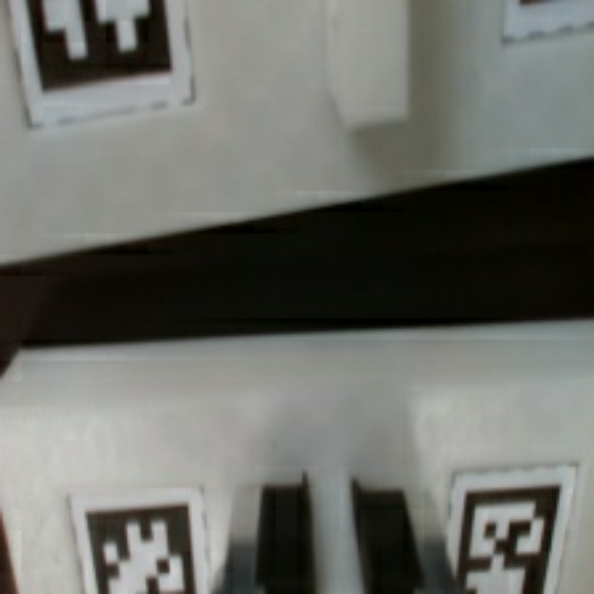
<question>Estimate the distance between the camera and the cabinet at (266, 399). In millimeters, please. Format: JSON</question>
<answer>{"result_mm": 70}</answer>
<question>Estimate the distance between the camera and pixel (369, 253). In millimeters, please. Format: JSON</question>
<answer>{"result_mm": 85}</answer>
<question>Estimate the distance between the camera and pixel (430, 128). In millimeters, please. Format: JSON</question>
<answer>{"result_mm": 69}</answer>
<question>Estimate the distance between the camera and pixel (383, 401). In millimeters, please. Format: JSON</question>
<answer>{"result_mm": 72}</answer>
<question>Estimate the distance between the camera and pixel (324, 494). In millimeters, please. Format: JSON</question>
<answer>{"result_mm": 75}</answer>
<question>Estimate the distance between the camera and pixel (314, 295). In millimeters, please. Format: JSON</question>
<answer>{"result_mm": 86}</answer>
